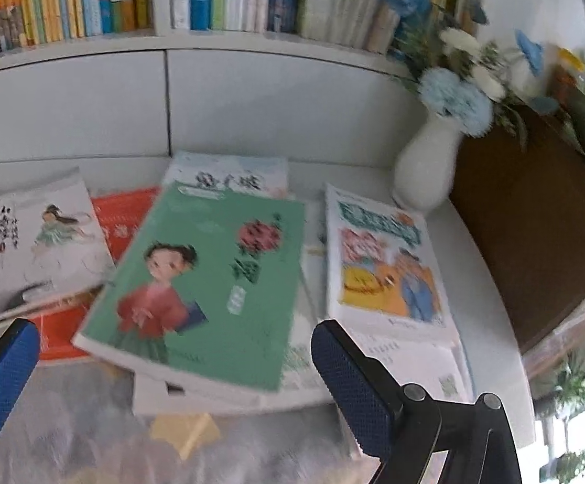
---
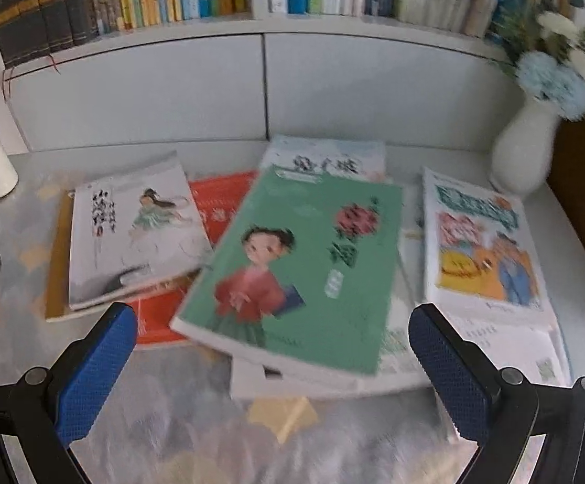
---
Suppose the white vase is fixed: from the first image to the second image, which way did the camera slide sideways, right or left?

left

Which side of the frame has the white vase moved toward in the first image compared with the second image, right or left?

left

